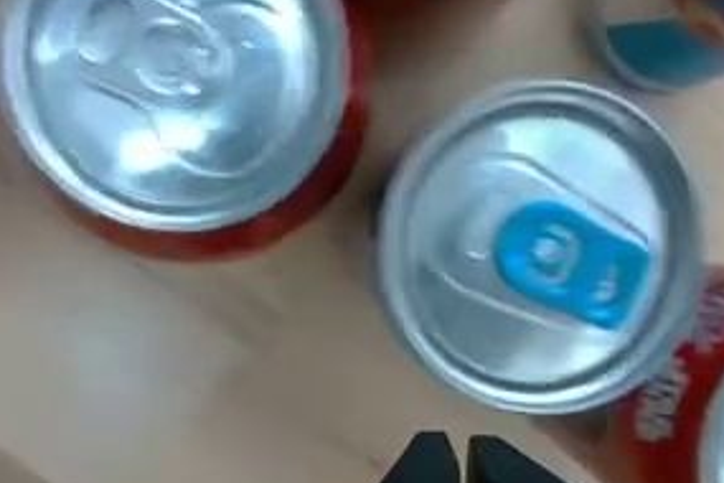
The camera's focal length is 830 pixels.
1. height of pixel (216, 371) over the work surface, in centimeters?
Approx. 0.0 centimetres.
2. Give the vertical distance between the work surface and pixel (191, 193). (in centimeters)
Approx. 16.7 centimetres.
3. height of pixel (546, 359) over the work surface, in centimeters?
Approx. 17.5 centimetres.
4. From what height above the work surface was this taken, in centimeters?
Approx. 30.5 centimetres.
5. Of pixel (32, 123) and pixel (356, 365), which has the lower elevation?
Pixel (356, 365).
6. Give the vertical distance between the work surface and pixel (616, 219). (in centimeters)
Approx. 17.5 centimetres.
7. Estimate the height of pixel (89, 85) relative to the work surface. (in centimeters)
Approx. 16.5 centimetres.
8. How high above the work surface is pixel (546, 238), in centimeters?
Approx. 17.7 centimetres.
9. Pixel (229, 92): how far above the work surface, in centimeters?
Approx. 16.6 centimetres.
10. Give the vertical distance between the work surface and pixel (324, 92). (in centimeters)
Approx. 16.6 centimetres.
